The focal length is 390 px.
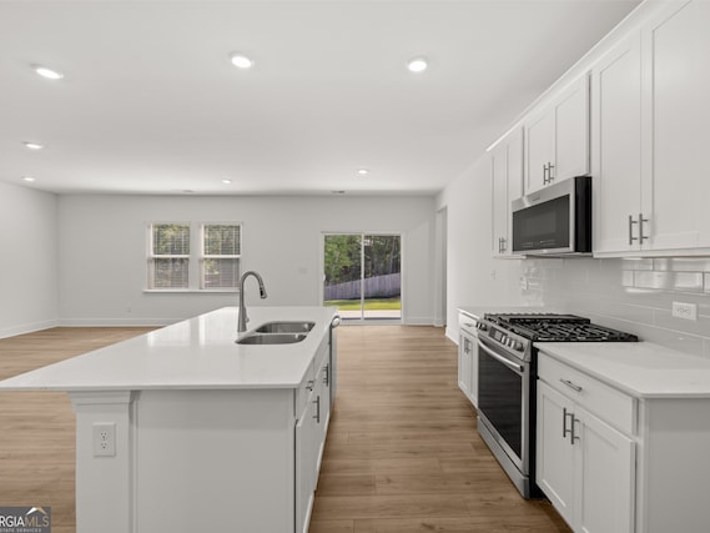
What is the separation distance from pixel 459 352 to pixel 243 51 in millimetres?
3028

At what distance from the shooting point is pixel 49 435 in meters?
3.05

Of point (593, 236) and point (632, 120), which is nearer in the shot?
point (632, 120)

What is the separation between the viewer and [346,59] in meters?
2.57

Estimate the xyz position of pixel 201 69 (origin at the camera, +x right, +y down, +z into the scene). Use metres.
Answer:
(-1.07, -1.38, 2.75)

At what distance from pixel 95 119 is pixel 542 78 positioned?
3939 mm

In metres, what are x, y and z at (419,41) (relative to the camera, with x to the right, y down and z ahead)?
(0.40, -1.37, 2.35)

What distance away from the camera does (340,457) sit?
2.61 metres

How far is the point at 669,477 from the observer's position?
133cm

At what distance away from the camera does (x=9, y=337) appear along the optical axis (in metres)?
6.79

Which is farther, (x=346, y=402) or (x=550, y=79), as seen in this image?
(x=346, y=402)

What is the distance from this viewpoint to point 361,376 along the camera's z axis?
14.5ft

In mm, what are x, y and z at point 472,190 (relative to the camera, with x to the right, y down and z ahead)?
(1625, -1048, 5269)

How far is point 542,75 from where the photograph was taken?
2.73m

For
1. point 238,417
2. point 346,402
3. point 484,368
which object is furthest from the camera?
point 346,402

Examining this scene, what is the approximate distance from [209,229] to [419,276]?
4380 millimetres

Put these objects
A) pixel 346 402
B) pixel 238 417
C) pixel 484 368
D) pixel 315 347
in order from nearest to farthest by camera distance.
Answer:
1. pixel 238 417
2. pixel 315 347
3. pixel 484 368
4. pixel 346 402

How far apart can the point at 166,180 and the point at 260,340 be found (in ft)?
16.4

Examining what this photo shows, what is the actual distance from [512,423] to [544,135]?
1.87m

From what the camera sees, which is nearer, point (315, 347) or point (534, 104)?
point (315, 347)

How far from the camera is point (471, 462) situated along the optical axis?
2520mm

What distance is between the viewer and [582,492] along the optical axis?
1630mm

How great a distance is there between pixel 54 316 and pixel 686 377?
9.65 metres
